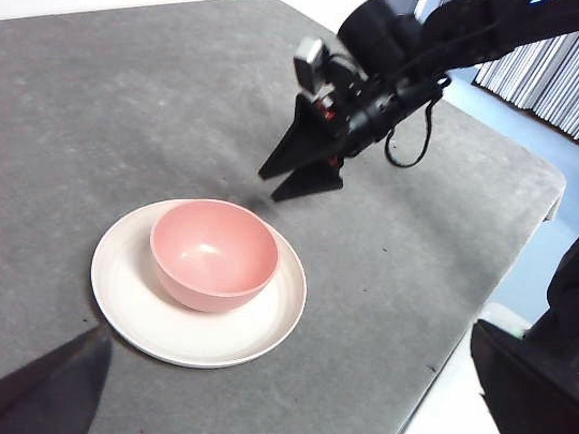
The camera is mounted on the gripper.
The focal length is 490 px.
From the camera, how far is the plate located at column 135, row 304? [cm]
43.7 centimeters
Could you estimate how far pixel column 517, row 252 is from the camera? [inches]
26.6 inches
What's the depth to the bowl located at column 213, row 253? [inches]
20.0 inches
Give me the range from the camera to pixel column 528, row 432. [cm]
9.7 centimeters
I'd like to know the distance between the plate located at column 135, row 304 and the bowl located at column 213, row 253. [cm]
10.1 centimeters
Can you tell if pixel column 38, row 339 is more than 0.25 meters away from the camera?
Yes
